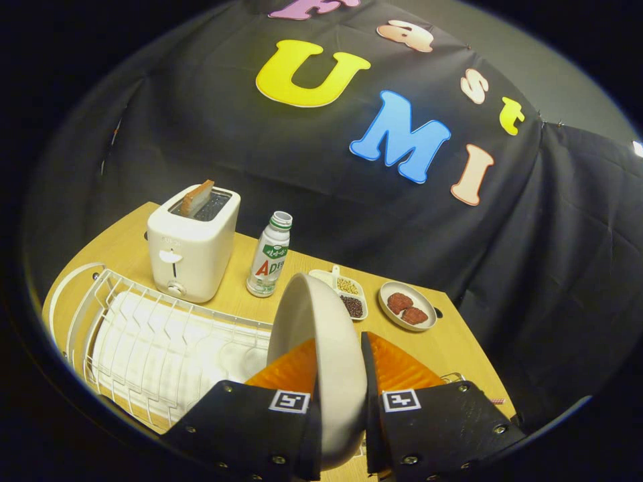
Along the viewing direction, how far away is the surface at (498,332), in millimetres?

About 712 mm.

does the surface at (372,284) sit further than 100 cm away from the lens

No.

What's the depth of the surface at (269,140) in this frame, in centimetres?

About 59.8 cm.

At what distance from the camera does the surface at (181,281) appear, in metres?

About 0.292 m.

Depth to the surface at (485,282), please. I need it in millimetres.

About 857 mm.

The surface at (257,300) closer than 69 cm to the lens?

Yes.

